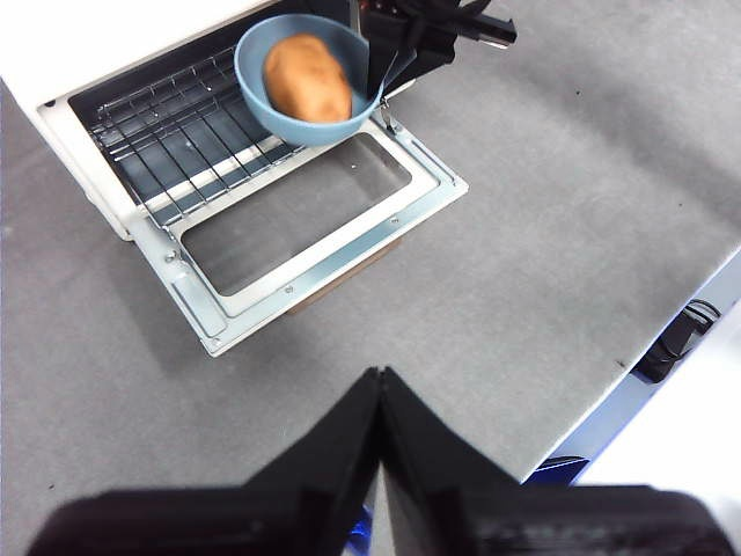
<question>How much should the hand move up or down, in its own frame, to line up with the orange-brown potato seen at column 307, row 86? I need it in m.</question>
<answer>Move the gripper 0.068 metres up.</answer>
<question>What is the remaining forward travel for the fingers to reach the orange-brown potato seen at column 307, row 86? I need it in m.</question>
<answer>Approx. 0.374 metres.</answer>
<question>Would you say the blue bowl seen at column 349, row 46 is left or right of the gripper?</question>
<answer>Going by the photo, left.</answer>
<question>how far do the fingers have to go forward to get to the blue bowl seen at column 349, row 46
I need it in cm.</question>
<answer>42.5 centimetres.</answer>
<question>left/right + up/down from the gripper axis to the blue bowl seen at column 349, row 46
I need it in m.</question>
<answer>The gripper should go 0.029 metres left and 0.101 metres up.</answer>
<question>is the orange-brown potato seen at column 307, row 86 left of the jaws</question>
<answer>yes</answer>
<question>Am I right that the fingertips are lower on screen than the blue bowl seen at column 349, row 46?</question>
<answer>Yes.</answer>
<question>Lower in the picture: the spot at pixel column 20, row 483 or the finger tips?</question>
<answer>In the picture, the spot at pixel column 20, row 483 appears lower than the finger tips.</answer>
